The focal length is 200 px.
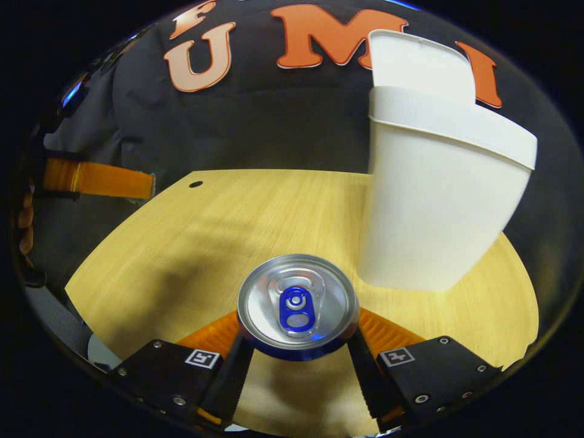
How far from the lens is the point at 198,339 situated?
3.16 inches

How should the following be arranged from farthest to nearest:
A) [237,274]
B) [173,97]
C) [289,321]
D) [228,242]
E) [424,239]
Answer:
[173,97]
[228,242]
[237,274]
[424,239]
[289,321]

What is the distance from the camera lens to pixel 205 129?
0.461 m

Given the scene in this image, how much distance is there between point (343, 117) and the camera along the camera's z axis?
42.0 cm

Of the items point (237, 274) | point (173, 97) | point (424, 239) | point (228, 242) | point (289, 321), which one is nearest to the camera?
point (289, 321)

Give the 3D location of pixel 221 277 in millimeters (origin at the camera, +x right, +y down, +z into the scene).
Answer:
(-86, 80, 214)

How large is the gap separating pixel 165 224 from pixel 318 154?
42.2cm

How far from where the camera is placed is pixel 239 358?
0.073m

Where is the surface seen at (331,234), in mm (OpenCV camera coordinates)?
(55, 25, 267)

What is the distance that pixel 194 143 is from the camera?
0.489 metres

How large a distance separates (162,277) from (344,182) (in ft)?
1.290

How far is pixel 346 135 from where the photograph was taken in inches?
17.85

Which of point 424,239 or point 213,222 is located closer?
point 424,239

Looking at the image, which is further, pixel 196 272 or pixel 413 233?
pixel 196 272

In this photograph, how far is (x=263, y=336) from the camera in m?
0.071

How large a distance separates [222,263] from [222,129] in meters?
0.433

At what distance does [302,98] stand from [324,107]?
6.3 cm

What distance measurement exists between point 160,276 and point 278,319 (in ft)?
0.743

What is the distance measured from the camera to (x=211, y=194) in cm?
39.9

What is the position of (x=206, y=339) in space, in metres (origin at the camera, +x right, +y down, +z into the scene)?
(-0.049, 0.076, 0.082)

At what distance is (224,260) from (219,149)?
418 millimetres

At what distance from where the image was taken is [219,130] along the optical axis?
1.535ft

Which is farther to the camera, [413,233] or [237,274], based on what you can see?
[237,274]
